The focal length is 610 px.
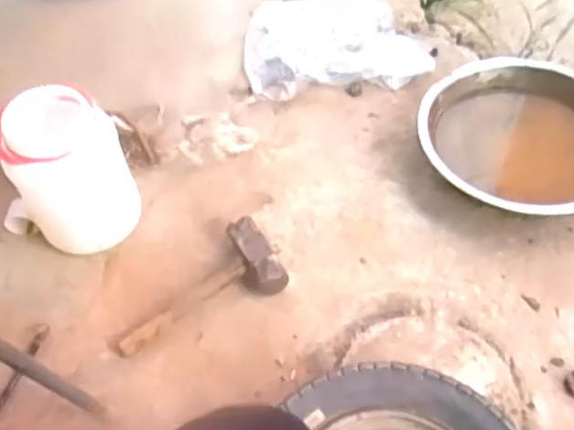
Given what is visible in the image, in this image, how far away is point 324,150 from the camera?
4.115 ft

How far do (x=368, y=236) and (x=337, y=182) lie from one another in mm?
152

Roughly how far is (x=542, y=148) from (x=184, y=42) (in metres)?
0.855

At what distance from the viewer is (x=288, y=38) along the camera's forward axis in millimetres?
1492

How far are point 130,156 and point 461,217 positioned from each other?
654 millimetres

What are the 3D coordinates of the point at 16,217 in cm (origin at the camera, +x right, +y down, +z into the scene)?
(-49.6, 0.4, 112.8)

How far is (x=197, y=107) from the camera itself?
133.1 centimetres

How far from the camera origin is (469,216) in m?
1.137

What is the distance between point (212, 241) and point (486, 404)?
0.511 meters

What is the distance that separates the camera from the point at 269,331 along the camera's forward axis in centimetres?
98.1

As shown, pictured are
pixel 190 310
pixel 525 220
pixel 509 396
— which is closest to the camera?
pixel 509 396

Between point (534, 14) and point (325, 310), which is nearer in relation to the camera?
point (325, 310)

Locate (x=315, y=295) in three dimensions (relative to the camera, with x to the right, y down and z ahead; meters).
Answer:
(0.048, 0.135, 1.023)

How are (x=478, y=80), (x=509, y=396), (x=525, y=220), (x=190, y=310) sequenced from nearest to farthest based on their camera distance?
(x=509, y=396), (x=190, y=310), (x=525, y=220), (x=478, y=80)

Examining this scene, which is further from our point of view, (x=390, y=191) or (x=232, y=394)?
(x=390, y=191)

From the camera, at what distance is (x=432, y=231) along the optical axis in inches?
44.11

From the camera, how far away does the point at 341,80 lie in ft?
4.561

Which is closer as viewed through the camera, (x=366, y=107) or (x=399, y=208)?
(x=399, y=208)

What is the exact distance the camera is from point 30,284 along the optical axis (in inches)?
41.47

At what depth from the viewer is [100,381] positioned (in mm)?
961

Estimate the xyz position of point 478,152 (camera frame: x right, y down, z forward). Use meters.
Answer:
(0.412, -0.135, 1.307)

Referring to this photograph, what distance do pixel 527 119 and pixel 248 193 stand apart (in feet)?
1.922

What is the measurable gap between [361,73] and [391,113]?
14.2 centimetres
